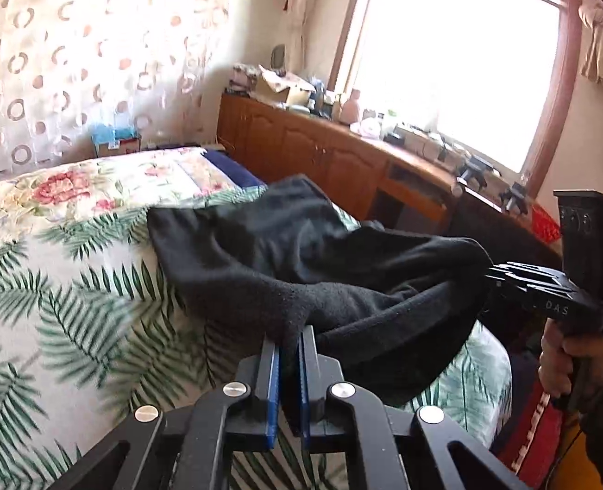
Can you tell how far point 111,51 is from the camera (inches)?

roughly 45.2 inches

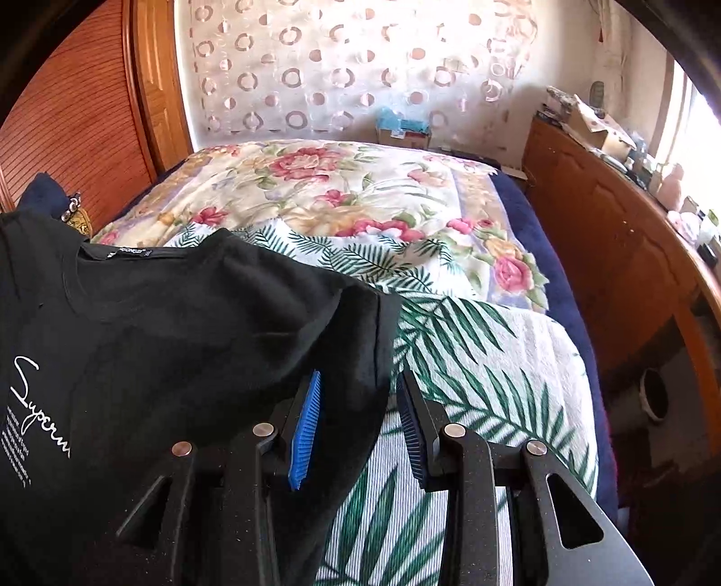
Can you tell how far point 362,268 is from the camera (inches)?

roughly 20.8 inches

